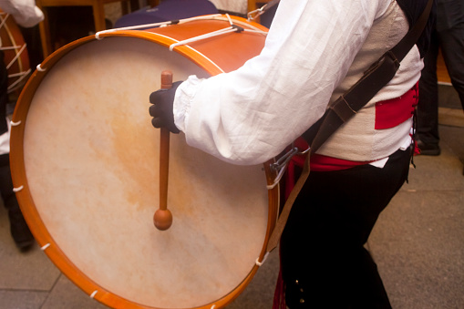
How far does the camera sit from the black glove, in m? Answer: ~1.27 m
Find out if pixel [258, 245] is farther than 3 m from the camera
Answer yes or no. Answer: no
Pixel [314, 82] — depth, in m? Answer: ~1.13 m
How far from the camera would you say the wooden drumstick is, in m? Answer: ~1.37 m
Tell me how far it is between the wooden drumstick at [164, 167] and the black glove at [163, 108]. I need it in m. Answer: ~0.16 m
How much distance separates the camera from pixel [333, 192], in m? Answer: ~1.42 m
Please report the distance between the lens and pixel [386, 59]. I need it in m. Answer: ~1.25 m
